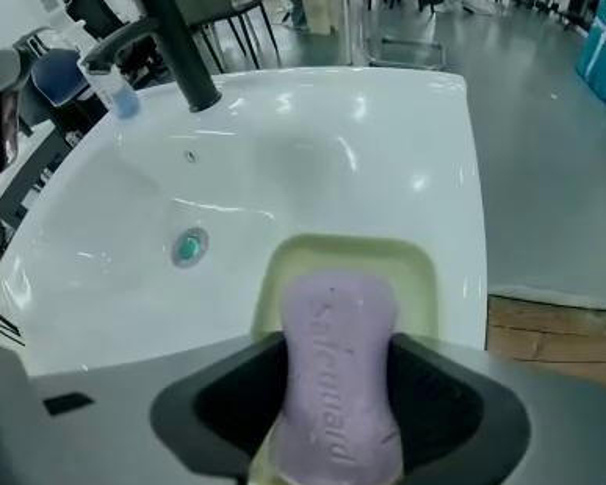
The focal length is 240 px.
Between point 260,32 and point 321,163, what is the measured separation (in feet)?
8.93

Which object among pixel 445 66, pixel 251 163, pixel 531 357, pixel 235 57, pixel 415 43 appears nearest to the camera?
pixel 251 163

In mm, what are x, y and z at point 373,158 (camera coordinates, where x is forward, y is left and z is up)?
(170, -54, 65)

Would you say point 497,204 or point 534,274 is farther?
point 497,204

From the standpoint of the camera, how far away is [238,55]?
165.3 centimetres

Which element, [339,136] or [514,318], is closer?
[339,136]

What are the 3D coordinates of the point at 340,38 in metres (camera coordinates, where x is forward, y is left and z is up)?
(1.464, -0.253, 1.619)

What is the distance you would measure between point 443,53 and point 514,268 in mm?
1400

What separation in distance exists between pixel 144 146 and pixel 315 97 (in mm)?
242

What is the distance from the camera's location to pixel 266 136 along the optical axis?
218mm

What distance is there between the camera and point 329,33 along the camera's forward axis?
5.055 ft

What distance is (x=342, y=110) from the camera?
0.20 meters

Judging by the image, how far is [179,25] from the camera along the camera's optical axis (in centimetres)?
18.0

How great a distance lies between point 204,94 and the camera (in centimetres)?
25.2

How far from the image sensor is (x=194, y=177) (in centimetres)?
25.8

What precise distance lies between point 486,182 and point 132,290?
96.4cm

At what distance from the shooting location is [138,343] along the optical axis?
23.4cm
